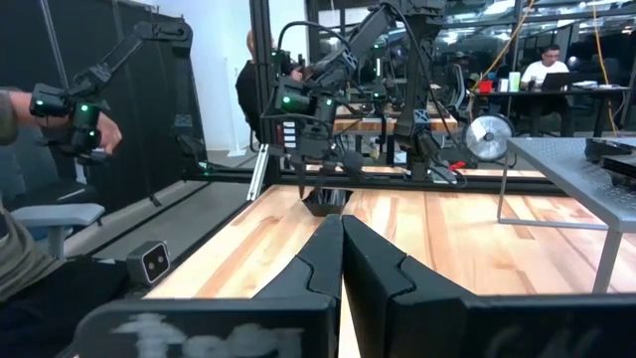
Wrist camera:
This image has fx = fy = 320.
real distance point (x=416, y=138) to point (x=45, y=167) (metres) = 1.68
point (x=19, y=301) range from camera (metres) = 0.44
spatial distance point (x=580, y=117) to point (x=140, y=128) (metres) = 4.32
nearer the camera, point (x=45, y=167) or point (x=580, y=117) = point (x=45, y=167)
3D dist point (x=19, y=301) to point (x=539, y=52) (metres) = 4.27
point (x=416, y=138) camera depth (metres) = 0.72
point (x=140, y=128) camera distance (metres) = 2.90
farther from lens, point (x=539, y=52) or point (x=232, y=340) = point (x=539, y=52)
